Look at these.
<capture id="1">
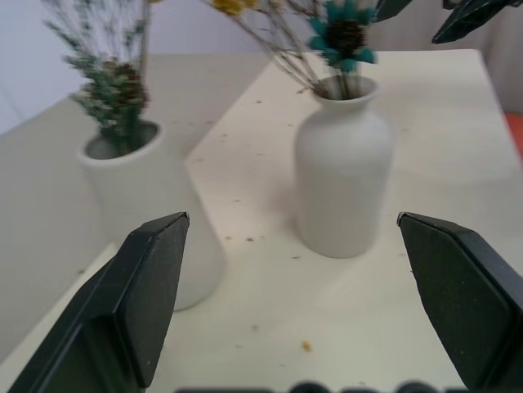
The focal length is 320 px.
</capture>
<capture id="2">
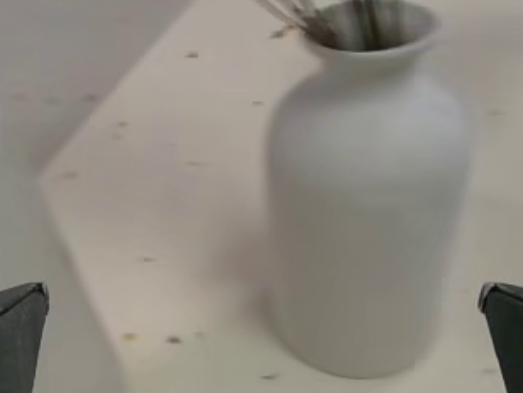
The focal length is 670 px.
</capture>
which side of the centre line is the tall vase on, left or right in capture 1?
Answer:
right
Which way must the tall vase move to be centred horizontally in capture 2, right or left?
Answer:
left
